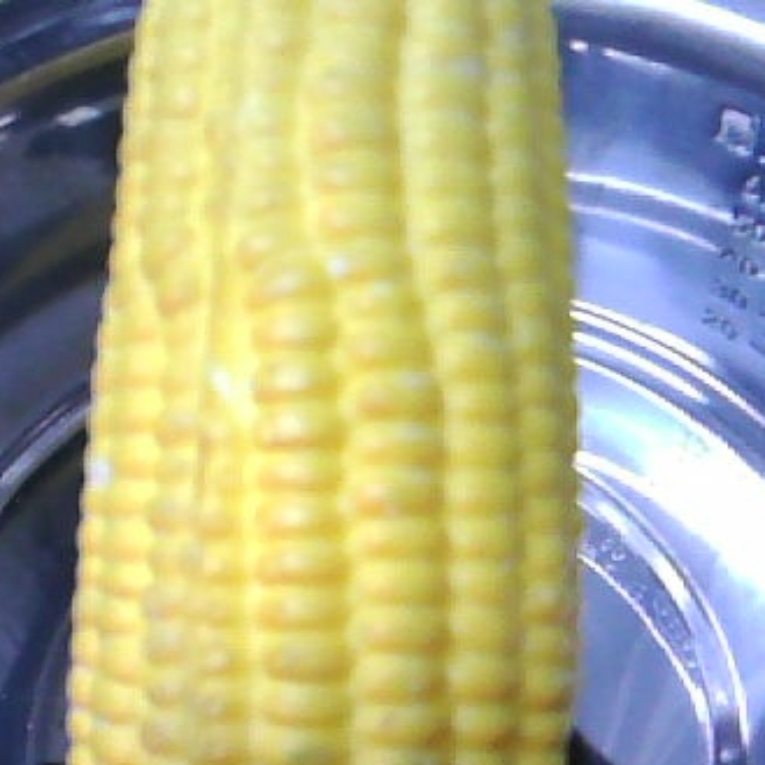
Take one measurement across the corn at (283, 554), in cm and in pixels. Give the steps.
Real size ~ 4.4 cm
Edges: (83, 549), (574, 563)
Size in pixels = sqrt((574 - 83)**2 + (563 - 549)**2) = 491 px
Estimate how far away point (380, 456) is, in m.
0.093
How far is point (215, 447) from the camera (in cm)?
9.5
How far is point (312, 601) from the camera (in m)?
0.092
